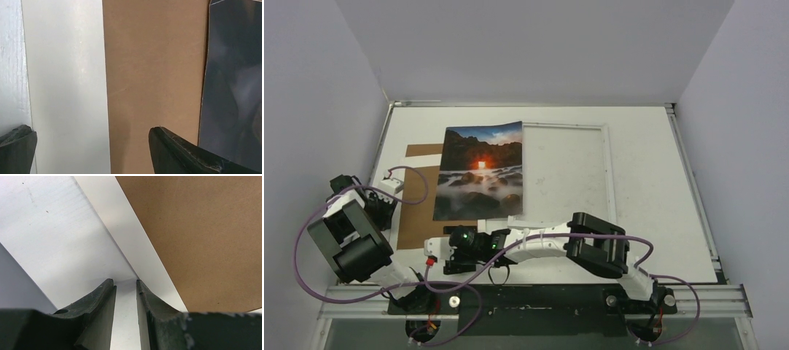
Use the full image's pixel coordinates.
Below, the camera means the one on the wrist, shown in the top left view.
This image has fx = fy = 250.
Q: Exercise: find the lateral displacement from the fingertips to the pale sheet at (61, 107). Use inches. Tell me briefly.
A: For the pale sheet at (61, 107): 0.8 in left.
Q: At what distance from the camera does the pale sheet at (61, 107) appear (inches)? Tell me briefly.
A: Somewhere near 6.2 in.
